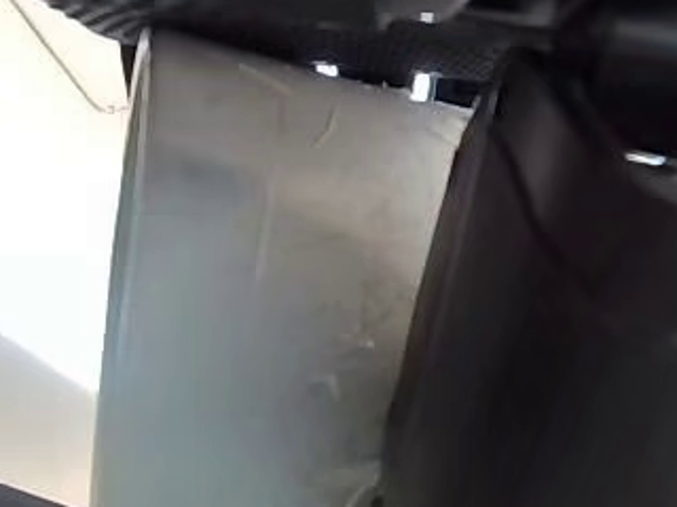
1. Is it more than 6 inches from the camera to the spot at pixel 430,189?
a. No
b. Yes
a
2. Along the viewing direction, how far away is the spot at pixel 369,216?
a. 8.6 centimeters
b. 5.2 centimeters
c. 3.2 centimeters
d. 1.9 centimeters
a
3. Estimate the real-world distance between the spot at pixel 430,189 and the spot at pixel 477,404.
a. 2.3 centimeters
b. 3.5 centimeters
b
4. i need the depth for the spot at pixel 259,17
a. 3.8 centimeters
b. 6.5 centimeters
b
